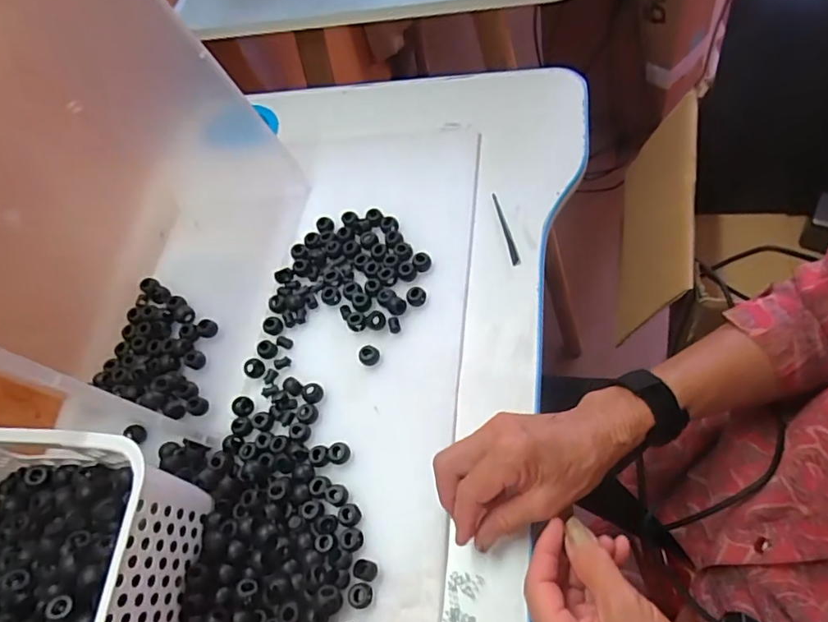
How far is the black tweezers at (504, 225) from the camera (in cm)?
51.8
